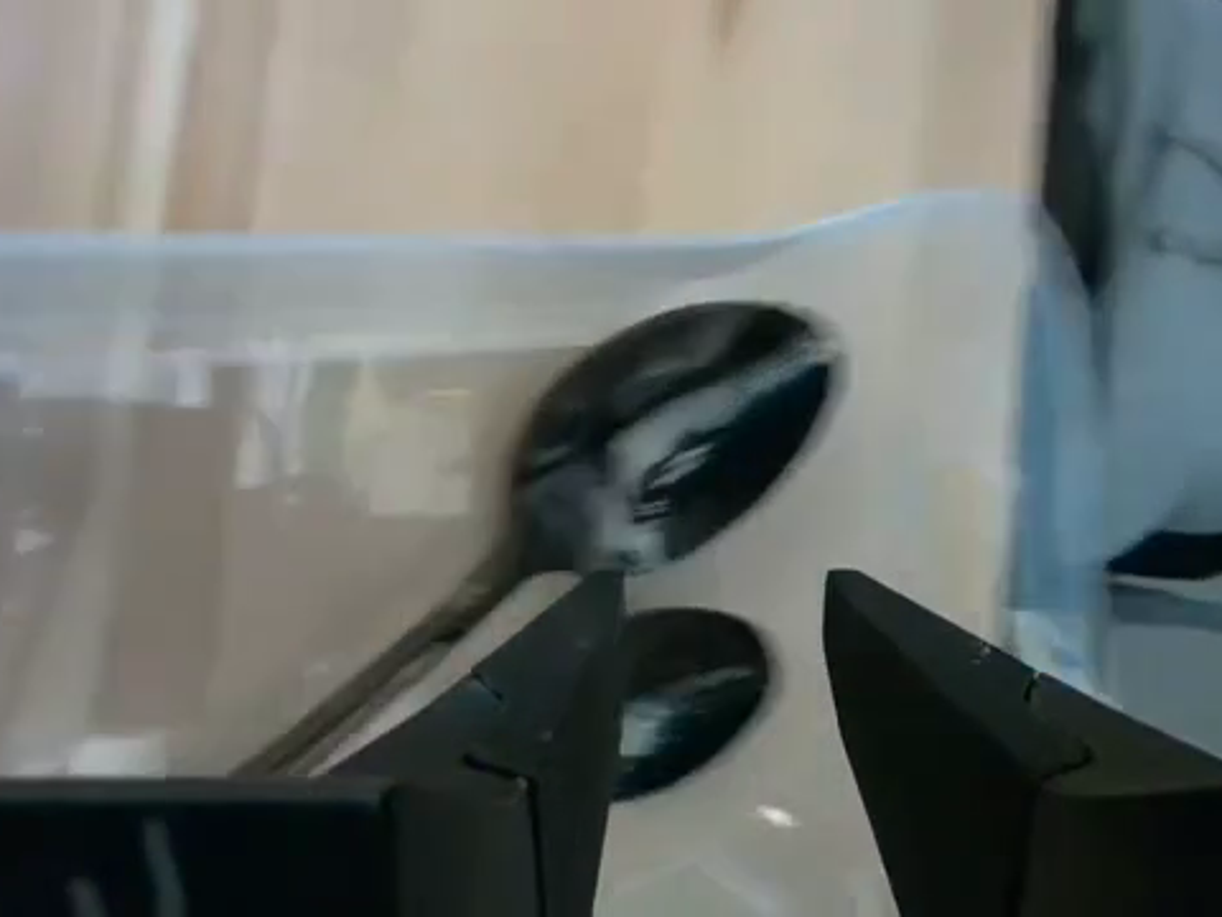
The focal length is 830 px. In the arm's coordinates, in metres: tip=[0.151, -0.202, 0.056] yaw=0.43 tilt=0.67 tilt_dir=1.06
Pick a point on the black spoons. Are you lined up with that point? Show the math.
Black spoons: at (668, 472)
Spot straight below the gripper: (539, 569)
Error right in the image ≈ 0.017 m
Error up in the image ≈ 0.018 m
Image right, in the arm's axes = (cos(yaw), sin(yaw)) = (cos(0.43), sin(0.43)) = (0.909, 0.417)
Image up, in the arm's axes = (-sin(yaw), cos(yaw)) = (-0.417, 0.909)
Move = error right × image right + error up × image up = 0.017 × (0.909, 0.417) + 0.018 × (-0.417, 0.909) = (0.008, 0.023) m
Target = tip + move = (0.151, -0.202) + (0.008, 0.023) = (0.159, -0.179) m
Length of the move = √(0.008² + 0.023²) = 0.024 m
Lined up (within 0.02 m)? 0.024 ≥ 0.02, so no
